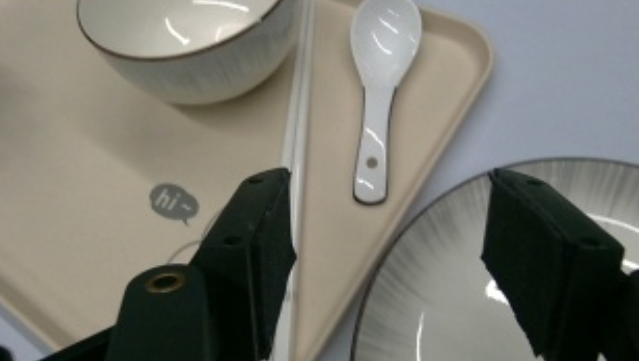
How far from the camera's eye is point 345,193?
23.3 centimetres

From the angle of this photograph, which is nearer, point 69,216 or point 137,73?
point 137,73

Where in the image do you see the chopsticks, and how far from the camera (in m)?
[293, 156], 0.249 m

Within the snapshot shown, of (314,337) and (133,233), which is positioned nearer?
(314,337)

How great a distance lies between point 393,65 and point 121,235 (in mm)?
176

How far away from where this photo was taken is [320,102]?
267 millimetres

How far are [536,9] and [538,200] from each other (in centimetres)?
24.7

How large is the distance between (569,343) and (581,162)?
143mm

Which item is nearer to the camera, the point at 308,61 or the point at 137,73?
the point at 137,73

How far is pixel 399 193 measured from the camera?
0.748 ft

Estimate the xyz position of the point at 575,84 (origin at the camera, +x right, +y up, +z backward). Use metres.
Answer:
(0.146, 0.055, -0.248)

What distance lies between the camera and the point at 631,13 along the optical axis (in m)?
0.267

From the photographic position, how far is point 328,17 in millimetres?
303

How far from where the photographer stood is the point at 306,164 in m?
0.246

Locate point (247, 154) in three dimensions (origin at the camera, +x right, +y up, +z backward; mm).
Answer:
(-40, 15, -257)

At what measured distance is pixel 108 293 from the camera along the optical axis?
0.228m

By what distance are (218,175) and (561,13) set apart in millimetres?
233

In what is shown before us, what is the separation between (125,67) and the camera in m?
0.223
